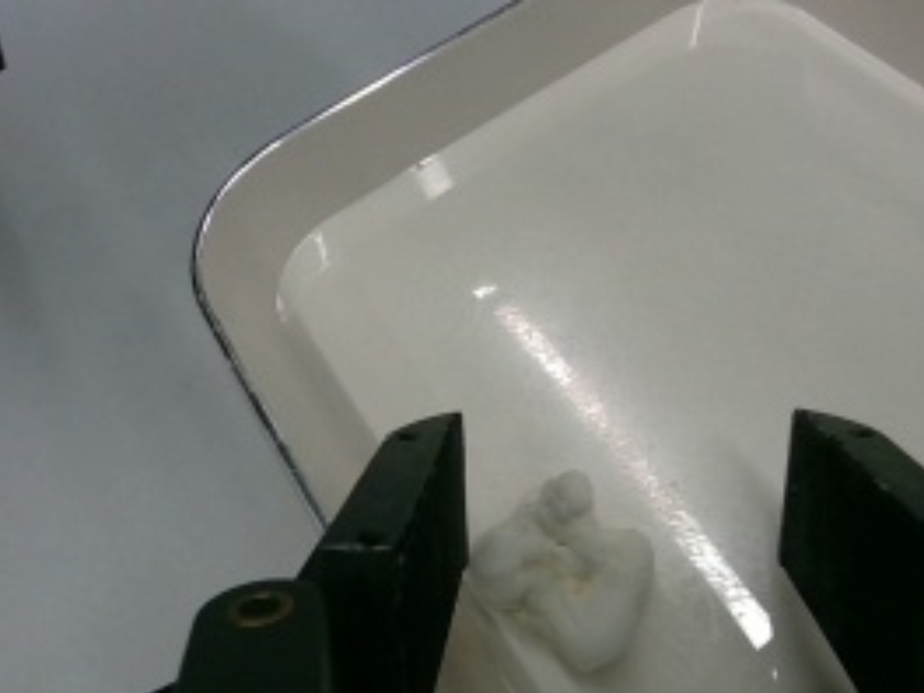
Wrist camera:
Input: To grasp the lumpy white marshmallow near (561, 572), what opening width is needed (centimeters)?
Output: 2.4
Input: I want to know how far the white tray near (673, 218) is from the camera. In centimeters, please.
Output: 14.8
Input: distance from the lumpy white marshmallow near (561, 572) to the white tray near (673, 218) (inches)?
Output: 3.0
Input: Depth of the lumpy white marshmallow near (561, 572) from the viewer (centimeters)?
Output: 10.7
